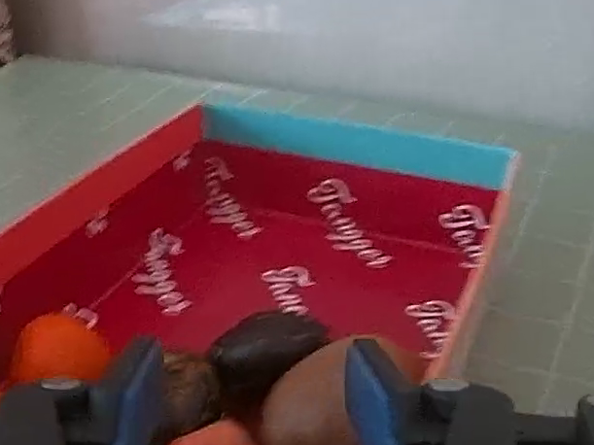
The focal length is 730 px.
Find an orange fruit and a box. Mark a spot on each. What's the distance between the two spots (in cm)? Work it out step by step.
Orange fruit: at (57, 345), depth ≈ 24.3 cm
Box: at (230, 213), depth ≈ 38.7 cm
Offset across the image ≈ 6.9 cm
Depth offset = 38.7 - 24.3 = 14.4 cm
Distance = √(offset across the image² + depth offset²) = √(6.9² + 14.4²) = 16.0 cm
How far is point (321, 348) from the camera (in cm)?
22.8
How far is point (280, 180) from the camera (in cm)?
37.7
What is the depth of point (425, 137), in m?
0.329
